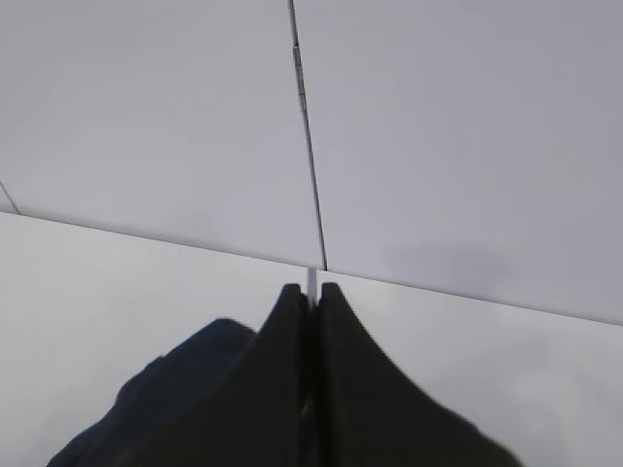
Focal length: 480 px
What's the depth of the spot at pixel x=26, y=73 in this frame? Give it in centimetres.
Looks like 41.7 centimetres.

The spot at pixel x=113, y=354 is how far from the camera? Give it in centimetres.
39.2 centimetres, roughly.

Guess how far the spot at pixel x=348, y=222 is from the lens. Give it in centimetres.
Somewhere near 39.8 centimetres.

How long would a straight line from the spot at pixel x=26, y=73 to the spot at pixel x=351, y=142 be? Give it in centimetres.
Estimated: 29.4 centimetres.

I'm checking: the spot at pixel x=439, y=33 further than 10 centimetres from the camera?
Yes.

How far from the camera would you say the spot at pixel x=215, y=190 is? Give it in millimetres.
Its depth is about 429 millimetres.

